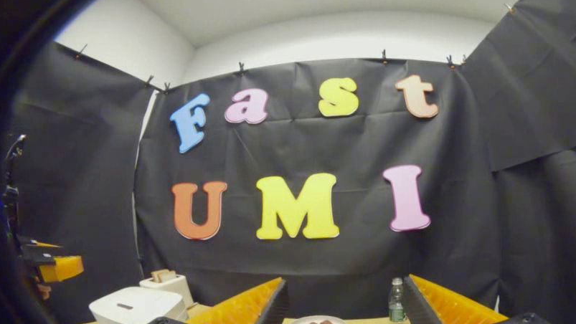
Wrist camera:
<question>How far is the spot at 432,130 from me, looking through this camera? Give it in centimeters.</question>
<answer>The spot at 432,130 sits about 84.4 centimeters away.</answer>
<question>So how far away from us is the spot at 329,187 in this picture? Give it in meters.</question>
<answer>It's roughly 0.913 meters from the lens.</answer>
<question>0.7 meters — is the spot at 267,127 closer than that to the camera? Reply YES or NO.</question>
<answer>NO</answer>
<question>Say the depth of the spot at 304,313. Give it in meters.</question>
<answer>That's 0.746 meters.</answer>
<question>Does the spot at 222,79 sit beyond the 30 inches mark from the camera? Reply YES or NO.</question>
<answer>YES</answer>
